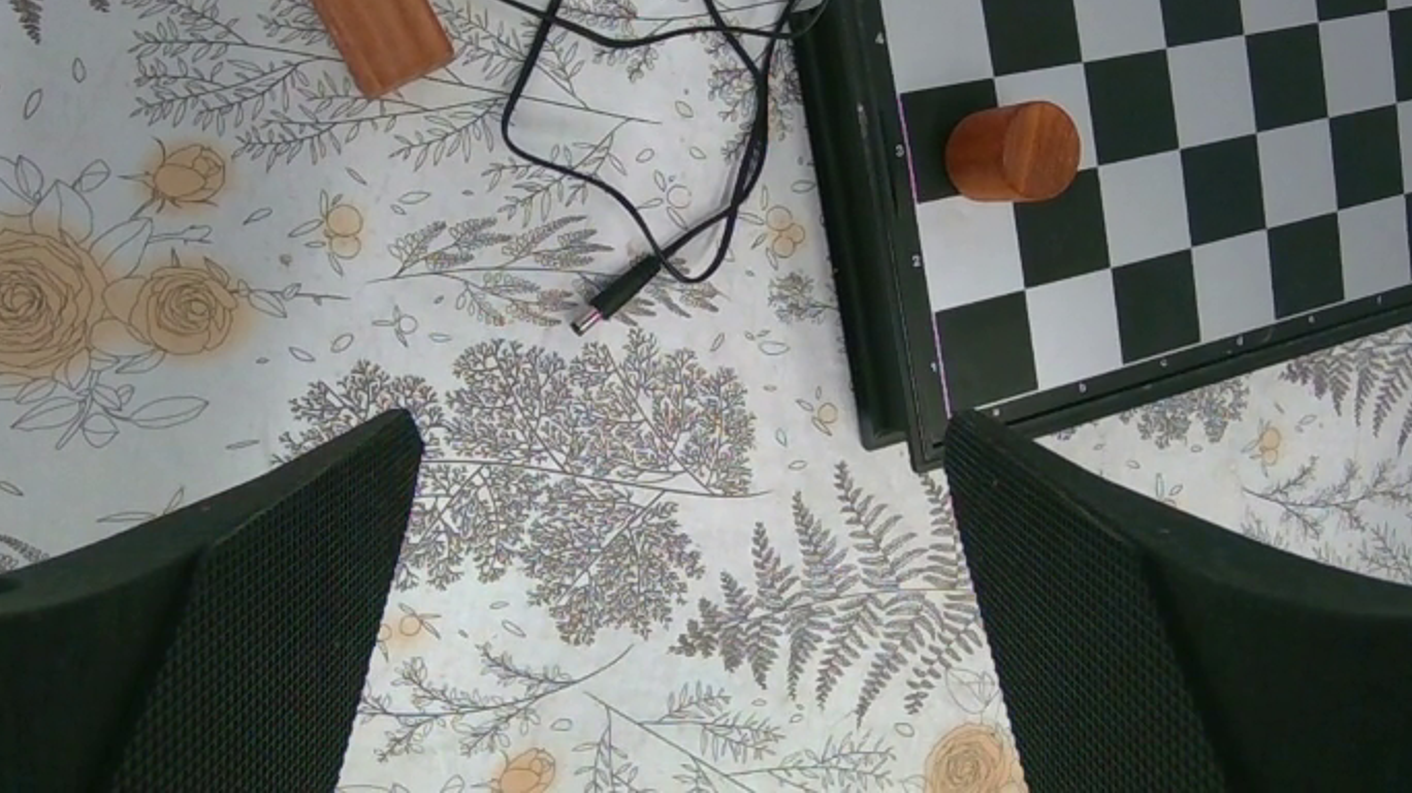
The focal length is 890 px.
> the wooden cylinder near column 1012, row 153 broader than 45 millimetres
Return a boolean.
False
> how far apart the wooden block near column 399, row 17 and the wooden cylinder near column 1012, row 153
Approximately 183 millimetres.
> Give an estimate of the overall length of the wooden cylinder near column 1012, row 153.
I'd guess 39 millimetres.
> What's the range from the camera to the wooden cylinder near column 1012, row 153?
Estimated at 258 millimetres.
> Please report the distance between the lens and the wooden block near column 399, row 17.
Maybe 258 millimetres.
